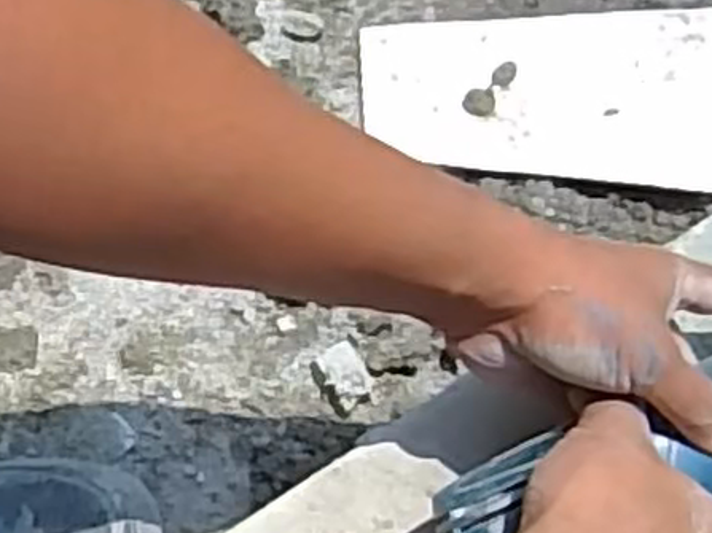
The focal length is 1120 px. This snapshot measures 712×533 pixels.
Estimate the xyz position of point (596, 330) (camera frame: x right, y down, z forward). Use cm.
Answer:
(8.5, 2.2, 39.1)

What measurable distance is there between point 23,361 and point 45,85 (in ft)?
1.084

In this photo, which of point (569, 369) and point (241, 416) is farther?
point (241, 416)

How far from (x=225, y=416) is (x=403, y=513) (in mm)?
125

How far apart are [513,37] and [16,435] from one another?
13.25 inches

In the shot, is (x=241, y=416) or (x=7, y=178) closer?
(x=7, y=178)

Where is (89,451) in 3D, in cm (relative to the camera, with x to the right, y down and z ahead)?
(-12.9, 9.0, 54.9)

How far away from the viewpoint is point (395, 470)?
1.607 feet

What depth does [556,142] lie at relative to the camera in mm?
598

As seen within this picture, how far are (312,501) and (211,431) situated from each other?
0.099 metres

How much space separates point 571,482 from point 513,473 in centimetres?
4.5

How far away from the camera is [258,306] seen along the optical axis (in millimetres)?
587

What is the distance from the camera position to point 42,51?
260 millimetres

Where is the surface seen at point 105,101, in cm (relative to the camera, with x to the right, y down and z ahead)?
(-6.0, -4.0, 27.2)

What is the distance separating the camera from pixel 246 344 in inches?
22.86

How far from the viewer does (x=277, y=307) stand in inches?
23.13

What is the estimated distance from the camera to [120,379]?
56.7cm

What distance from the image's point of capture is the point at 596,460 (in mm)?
382

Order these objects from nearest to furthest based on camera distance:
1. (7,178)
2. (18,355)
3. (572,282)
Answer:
(7,178) < (572,282) < (18,355)

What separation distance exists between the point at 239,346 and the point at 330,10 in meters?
0.200

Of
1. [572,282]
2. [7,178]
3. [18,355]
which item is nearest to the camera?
[7,178]

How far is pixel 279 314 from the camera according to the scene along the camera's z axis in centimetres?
58.6
